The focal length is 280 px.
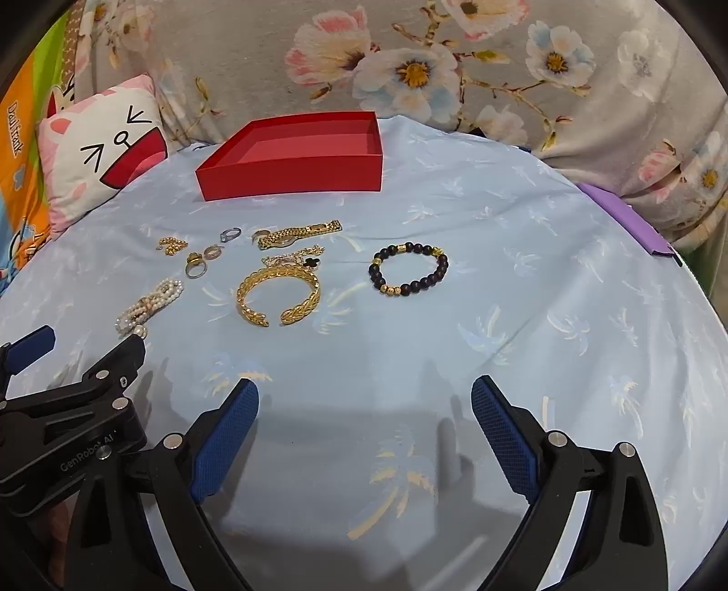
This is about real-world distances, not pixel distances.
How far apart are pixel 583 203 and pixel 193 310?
605mm

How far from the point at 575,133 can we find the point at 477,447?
2.214 feet

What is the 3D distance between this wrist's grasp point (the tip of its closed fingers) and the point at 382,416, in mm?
21

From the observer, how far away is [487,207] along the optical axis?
31.6 centimetres

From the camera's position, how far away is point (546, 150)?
0.47 m

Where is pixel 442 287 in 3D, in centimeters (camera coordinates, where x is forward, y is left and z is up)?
(20.5, -5.7, 1.3)

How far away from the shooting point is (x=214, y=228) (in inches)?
10.38

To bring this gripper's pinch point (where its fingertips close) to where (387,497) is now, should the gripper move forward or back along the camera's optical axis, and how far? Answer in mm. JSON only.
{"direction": "back", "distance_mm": 25}

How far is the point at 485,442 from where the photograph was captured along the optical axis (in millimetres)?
122

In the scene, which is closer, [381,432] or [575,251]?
[381,432]

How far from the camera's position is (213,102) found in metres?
0.46

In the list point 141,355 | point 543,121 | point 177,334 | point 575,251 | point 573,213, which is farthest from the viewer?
point 543,121

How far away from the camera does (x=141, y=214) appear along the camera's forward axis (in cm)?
30.9

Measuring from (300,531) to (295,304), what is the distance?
13.9cm

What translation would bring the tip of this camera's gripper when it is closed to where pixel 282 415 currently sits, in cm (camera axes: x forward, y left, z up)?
(0.3, 4.4, -2.0)

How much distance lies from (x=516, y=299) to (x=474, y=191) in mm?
217

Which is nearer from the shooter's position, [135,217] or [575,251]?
[575,251]

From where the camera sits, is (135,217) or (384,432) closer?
(384,432)

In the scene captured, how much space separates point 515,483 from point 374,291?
154 millimetres

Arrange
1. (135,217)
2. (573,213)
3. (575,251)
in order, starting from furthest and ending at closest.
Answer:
(573,213) > (135,217) > (575,251)

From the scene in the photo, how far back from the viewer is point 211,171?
0.29 meters

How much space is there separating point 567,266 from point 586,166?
458 millimetres

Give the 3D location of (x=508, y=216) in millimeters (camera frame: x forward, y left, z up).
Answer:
(296, -171, 107)

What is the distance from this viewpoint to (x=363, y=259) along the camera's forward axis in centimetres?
22.5

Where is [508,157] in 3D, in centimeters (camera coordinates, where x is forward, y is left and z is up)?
(41.4, -25.8, 26.8)

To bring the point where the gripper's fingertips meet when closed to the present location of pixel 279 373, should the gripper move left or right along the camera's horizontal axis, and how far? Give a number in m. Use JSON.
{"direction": "left", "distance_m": 0.050}

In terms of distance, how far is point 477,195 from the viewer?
341 mm
